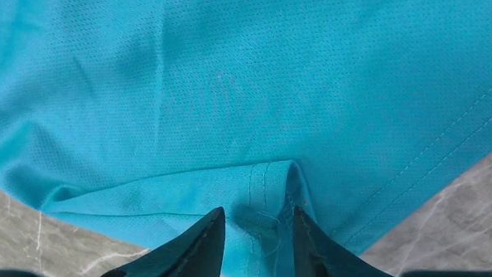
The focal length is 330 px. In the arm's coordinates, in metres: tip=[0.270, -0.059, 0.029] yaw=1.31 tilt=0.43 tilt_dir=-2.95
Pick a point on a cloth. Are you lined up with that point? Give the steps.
Cloth: pixel (160, 102)
Where the gripper would land: (258, 213)
Error right in the picture ≈ -0.050 m
Error up in the picture ≈ 0.045 m
Picture right, in the arm's axes = (cos(yaw), sin(yaw)) = (cos(1.31), sin(1.31)) = (0.258, 0.966)
Picture up, in the arm's axes = (-sin(yaw), cos(yaw)) = (-0.966, 0.258)
Move = error right × picture right + error up × picture up = -0.050 × (0.258, 0.966) + 0.045 × (-0.966, 0.258) = (-0.056, -0.037) m
Goal = tip + move = (0.270, -0.059) + (-0.056, -0.037) = (0.214, -0.096) m
Length of the move = √((-0.056)² + (-0.037)²) = 0.067 m
Lined up (within 0.02 m)? 0.067 ≥ 0.02, so no
